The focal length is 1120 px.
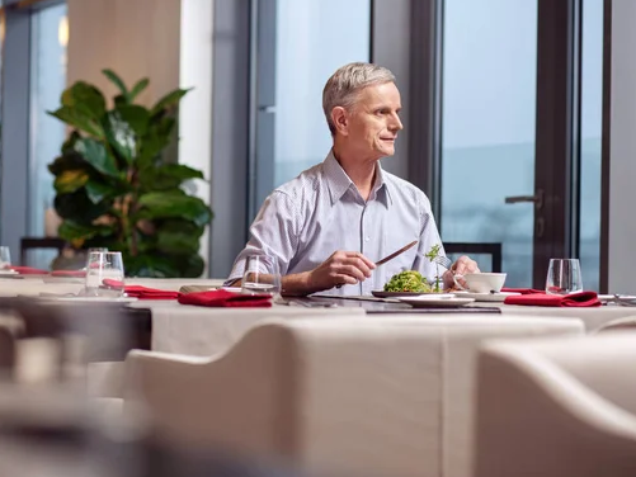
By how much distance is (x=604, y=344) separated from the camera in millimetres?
1427

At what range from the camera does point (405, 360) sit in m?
1.88

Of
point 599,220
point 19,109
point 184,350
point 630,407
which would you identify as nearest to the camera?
point 630,407

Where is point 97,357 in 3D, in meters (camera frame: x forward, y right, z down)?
(2.34, -0.46, 0.25)

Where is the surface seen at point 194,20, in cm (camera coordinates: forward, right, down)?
(682, -75, -133)

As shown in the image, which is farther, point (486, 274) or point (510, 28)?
point (510, 28)

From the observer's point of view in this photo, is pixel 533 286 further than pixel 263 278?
Yes

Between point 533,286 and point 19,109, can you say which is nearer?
point 533,286

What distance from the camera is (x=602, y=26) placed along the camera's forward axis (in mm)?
4524

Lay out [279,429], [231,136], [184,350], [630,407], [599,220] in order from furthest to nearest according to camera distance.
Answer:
1. [231,136]
2. [599,220]
3. [184,350]
4. [279,429]
5. [630,407]

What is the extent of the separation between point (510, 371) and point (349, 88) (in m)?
2.43

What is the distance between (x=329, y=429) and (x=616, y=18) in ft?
9.90

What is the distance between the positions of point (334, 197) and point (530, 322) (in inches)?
64.2

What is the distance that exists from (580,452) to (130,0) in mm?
6472

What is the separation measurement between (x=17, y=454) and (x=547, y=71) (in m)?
4.45

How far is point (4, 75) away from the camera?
31.5 feet

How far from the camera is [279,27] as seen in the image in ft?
22.1

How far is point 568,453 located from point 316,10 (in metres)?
5.23

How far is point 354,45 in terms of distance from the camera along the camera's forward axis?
6003mm

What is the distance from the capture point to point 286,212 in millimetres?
3425

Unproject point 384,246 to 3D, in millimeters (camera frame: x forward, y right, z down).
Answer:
(3516, 207, 26)

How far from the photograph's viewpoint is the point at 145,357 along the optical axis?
2.18m

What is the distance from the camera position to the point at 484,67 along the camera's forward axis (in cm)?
524
